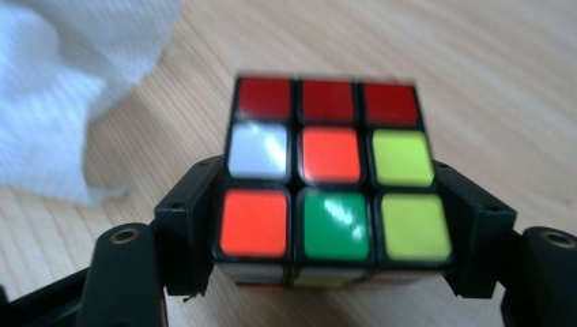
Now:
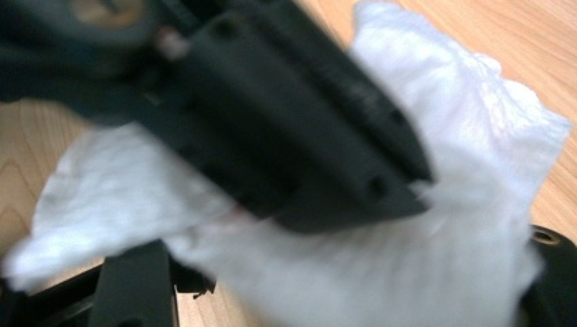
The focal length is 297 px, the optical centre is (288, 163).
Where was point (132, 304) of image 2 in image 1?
on the gripper
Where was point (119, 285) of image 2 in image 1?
on the gripper
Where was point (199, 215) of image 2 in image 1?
out of view
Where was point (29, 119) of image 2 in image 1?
out of view
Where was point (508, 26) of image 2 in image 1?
out of view
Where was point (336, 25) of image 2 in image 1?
out of view
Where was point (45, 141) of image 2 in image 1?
out of view
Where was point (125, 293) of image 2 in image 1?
on the gripper
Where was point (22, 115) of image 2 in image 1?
out of view
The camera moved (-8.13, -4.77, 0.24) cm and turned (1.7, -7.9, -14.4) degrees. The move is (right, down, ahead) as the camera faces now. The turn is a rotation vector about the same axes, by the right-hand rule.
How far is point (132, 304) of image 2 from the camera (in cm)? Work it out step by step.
Match in image 1: it moves with the camera, so can't triangulate
Depth by eye: about 5.0 cm
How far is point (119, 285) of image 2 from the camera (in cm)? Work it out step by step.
Match in image 1: it moves with the camera, so can't triangulate
Depth by eye: about 5.3 cm
